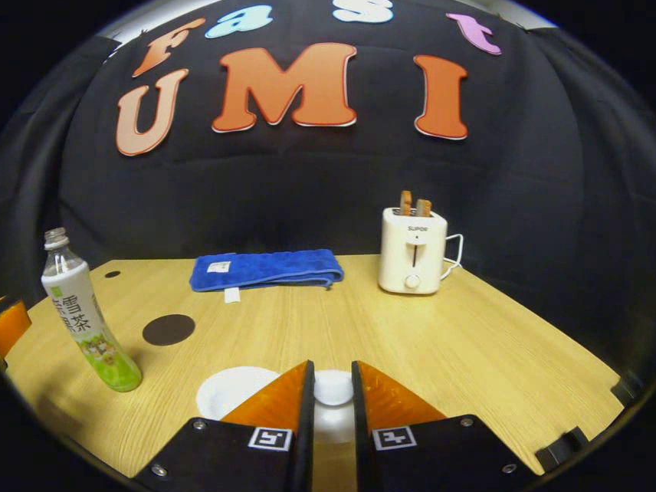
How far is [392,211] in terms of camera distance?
624 millimetres

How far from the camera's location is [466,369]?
238mm

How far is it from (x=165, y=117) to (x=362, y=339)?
0.807 metres

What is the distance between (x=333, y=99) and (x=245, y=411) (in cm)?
68.4

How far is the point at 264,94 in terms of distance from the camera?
513 millimetres

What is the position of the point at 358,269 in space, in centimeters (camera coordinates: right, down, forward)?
(8.1, 7.0, 64.8)

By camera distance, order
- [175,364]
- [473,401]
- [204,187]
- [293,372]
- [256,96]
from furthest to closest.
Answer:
1. [204,187]
2. [256,96]
3. [175,364]
4. [473,401]
5. [293,372]

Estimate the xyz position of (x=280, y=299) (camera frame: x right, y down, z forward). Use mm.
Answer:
(-93, 118, 465)

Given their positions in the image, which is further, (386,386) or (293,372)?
(293,372)

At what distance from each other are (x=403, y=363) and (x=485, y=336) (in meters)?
0.160

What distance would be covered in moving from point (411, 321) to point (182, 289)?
1.571 feet

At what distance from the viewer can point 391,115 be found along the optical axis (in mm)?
551

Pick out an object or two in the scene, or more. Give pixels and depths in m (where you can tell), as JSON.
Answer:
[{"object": "folded blue towel", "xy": [266, 268], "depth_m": 0.563}, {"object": "bottle", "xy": [82, 319]}, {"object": "white toaster", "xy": [411, 250], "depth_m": 0.461}, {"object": "dark round coaster", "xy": [167, 329], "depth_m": 0.317}, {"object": "wooden table", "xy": [488, 349], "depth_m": 0.272}, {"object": "white lid", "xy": [333, 391], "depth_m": 0.113}]

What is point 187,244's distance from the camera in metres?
0.661

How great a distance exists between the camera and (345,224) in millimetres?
682

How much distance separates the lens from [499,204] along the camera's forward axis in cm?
62.8

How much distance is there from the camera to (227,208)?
2.093 ft

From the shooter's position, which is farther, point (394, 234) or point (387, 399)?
point (394, 234)
